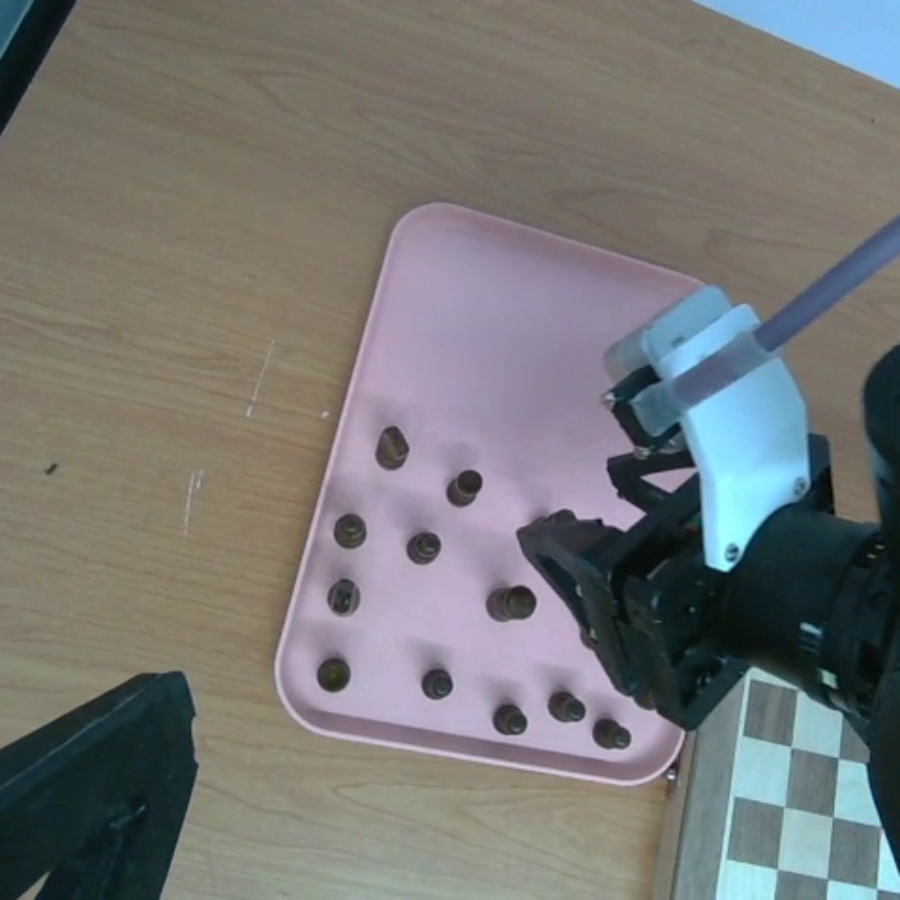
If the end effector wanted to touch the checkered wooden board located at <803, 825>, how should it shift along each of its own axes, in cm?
The gripper should go 14.6cm right, 27.3cm down and 19.9cm forward.
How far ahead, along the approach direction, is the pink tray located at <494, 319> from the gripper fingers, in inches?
Approx. 14.3in.
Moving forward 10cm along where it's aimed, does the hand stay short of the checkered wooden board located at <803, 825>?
Yes
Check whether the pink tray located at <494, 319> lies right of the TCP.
No
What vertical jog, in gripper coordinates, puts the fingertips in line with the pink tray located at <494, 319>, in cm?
In the gripper's frame, the vertical correction needed to align with the pink tray located at <494, 319> is 4.1cm down.
